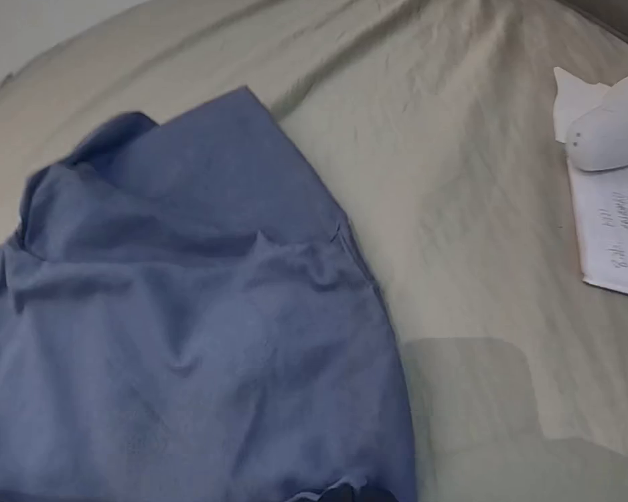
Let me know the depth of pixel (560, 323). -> About 0.128 m
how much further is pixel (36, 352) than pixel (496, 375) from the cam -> About 0.040 m
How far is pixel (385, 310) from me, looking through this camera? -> About 0.146 m
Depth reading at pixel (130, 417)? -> About 0.135 m
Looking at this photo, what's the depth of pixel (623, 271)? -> About 0.134 m
